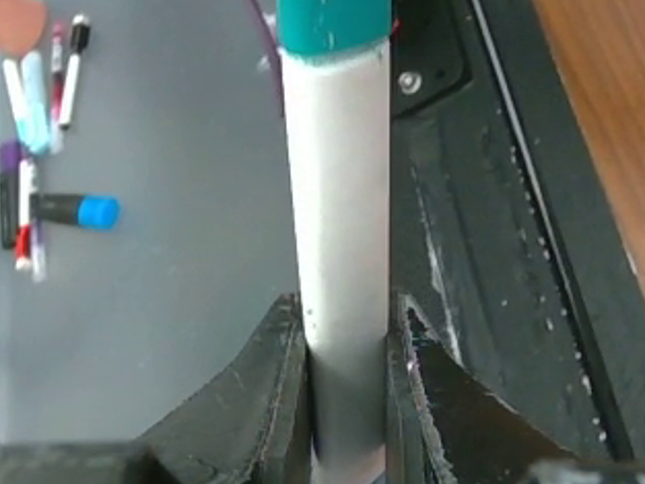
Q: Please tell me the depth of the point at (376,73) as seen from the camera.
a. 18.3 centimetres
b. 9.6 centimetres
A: b
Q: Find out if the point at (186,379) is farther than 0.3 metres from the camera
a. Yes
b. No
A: a
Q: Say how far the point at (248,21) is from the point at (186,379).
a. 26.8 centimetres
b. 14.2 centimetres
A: a
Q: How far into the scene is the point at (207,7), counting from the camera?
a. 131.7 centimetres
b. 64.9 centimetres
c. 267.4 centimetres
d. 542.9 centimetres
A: b
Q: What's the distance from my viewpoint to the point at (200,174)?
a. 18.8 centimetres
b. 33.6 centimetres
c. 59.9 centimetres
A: c
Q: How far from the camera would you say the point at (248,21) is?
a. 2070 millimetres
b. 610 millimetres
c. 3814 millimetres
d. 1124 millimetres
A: b
